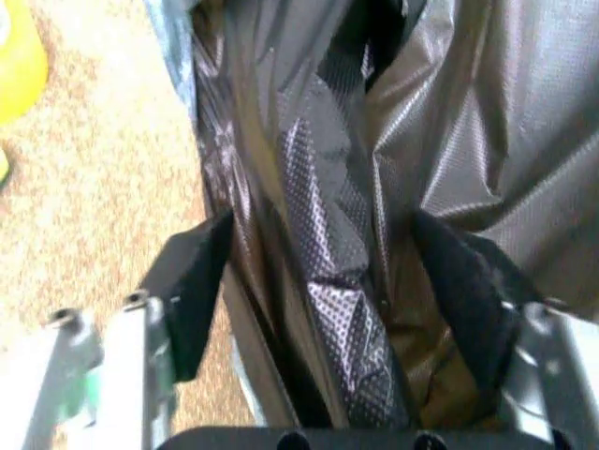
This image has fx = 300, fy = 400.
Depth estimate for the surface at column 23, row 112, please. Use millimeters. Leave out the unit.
298
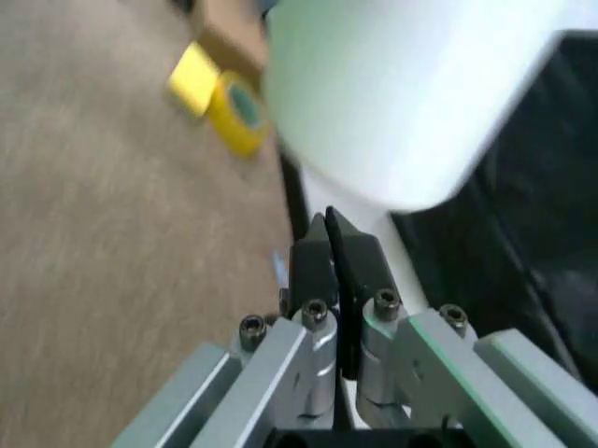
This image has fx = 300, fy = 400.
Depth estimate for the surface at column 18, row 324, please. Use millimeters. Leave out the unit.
250
